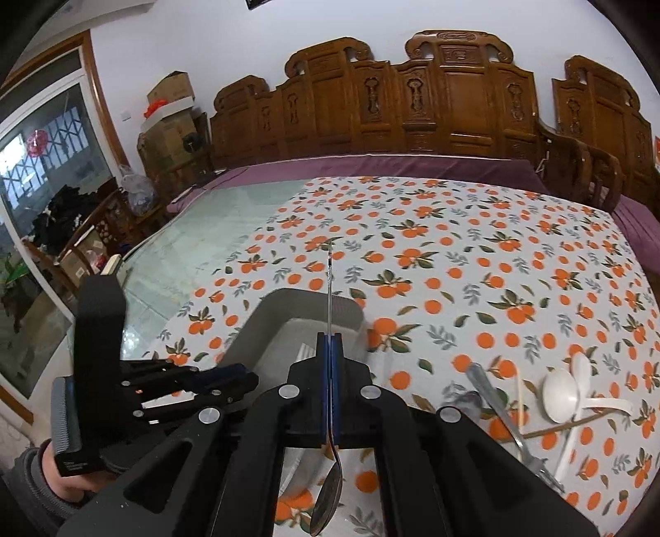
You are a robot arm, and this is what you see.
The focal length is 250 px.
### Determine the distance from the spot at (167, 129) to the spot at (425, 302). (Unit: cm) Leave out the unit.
203.8

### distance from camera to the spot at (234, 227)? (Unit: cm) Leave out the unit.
58.7

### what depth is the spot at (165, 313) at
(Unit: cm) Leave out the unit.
40.5

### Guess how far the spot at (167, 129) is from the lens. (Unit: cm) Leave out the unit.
135.9

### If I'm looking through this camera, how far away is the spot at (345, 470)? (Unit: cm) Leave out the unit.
17.7

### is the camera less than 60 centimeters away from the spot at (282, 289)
yes

